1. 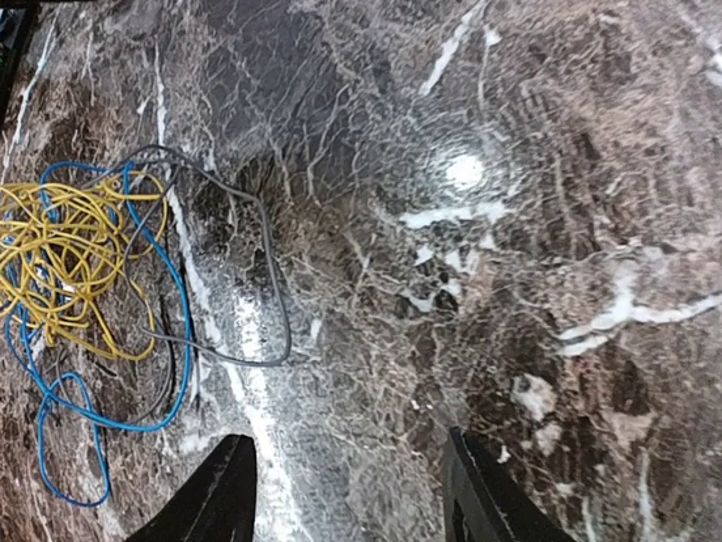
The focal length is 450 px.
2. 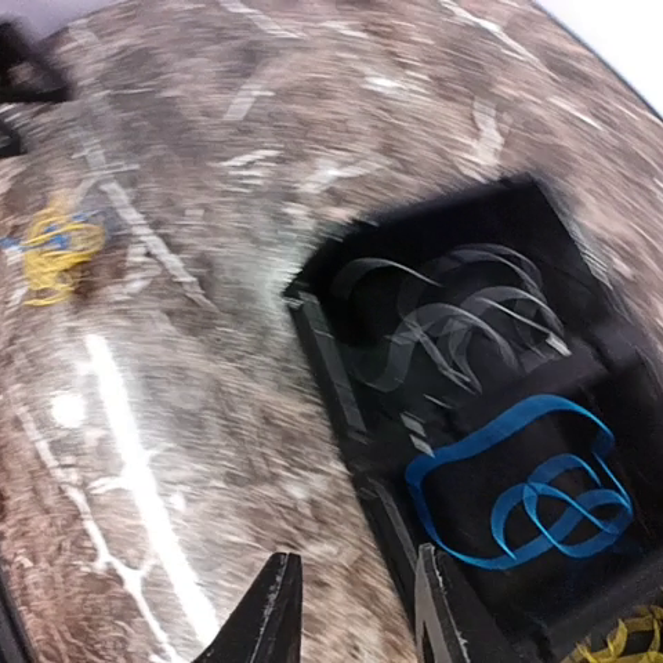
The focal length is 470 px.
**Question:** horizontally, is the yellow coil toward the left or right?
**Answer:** left

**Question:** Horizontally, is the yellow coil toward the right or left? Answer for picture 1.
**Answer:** left

